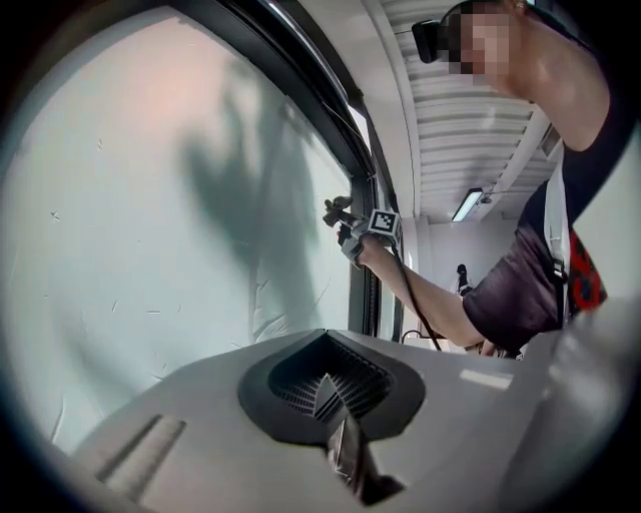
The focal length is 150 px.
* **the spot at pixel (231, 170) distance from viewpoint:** 7.5 inches
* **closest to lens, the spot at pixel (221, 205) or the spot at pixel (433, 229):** the spot at pixel (221, 205)
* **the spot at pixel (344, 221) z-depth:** 16.4 inches
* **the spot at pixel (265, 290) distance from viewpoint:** 9.4 inches
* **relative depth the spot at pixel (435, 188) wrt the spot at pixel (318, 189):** 63.1 inches
